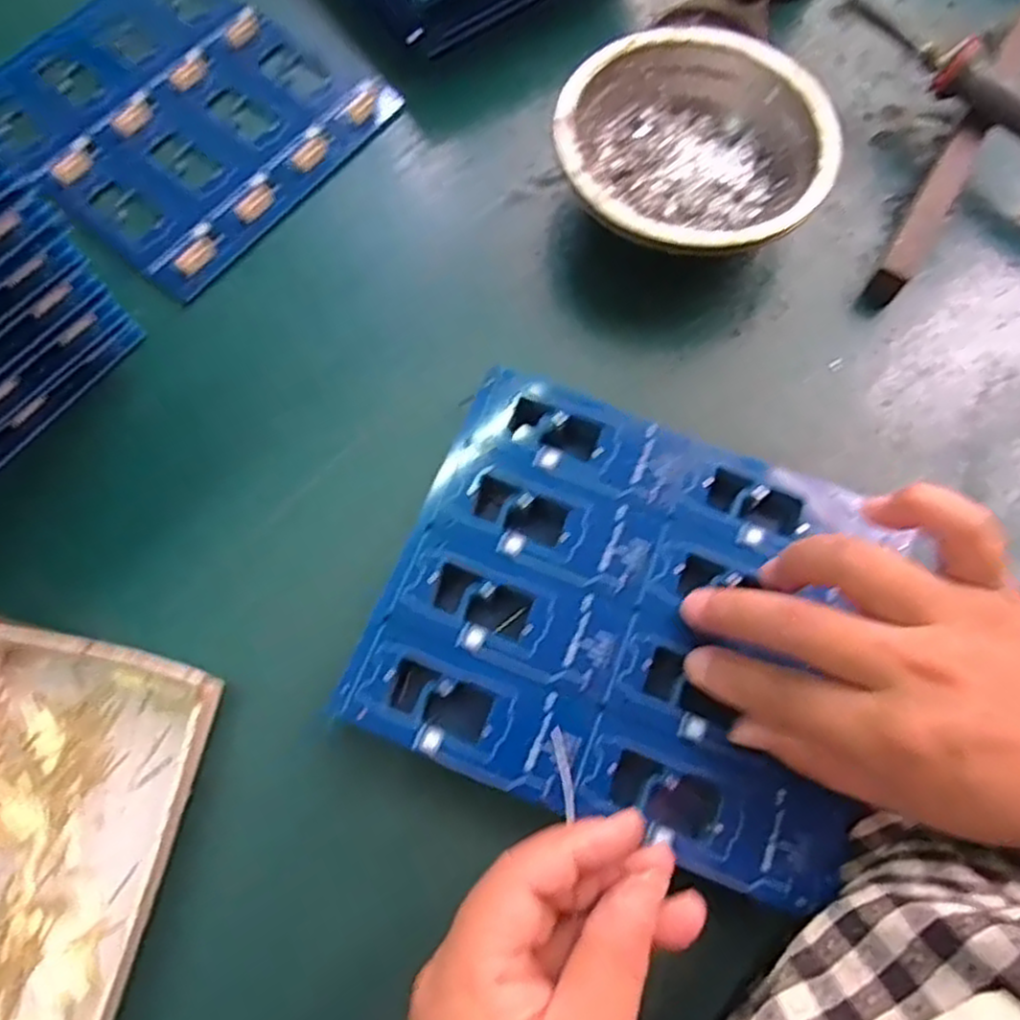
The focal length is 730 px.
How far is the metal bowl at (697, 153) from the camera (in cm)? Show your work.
Edges: (551, 135), (842, 135)
Physical size ≈ 14.6 cm
Size in the image = 842 - 551 = 291 px
Depth = focal length · physical size / size in the image = 730 · 14.6 / 291 = 36.6 cm
